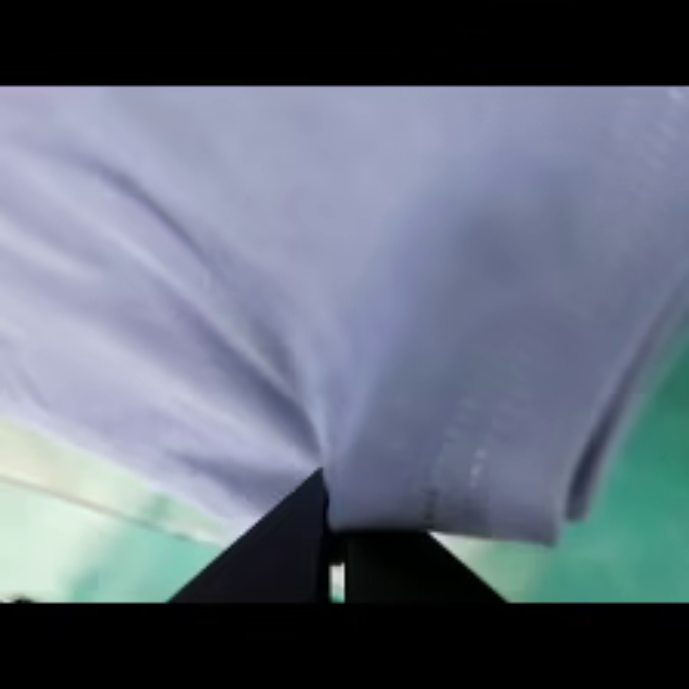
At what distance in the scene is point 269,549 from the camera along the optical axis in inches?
4.77
